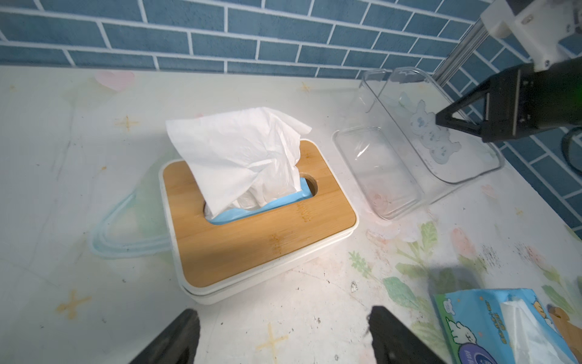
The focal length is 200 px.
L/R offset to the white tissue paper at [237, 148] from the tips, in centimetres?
Left: 3.1 centimetres

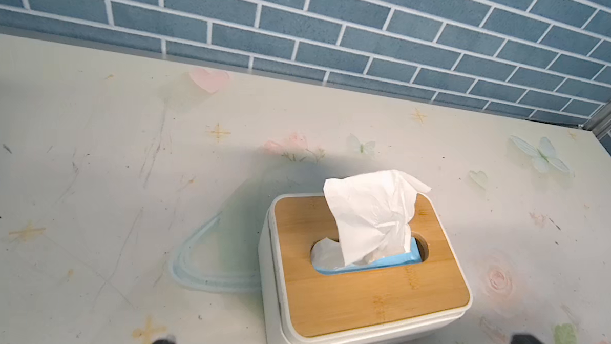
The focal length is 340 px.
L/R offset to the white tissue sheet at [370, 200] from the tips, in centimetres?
Right: 2.0 centimetres

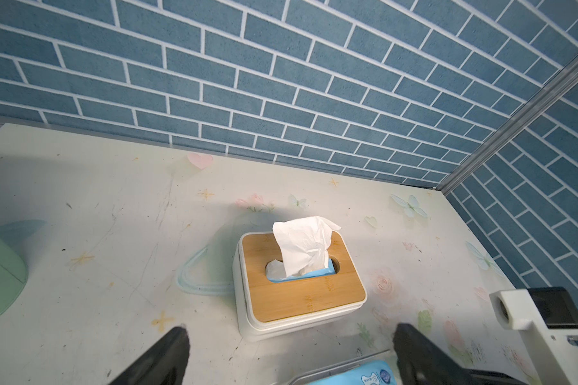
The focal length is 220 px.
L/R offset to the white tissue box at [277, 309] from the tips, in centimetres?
Left: 1.6 centimetres

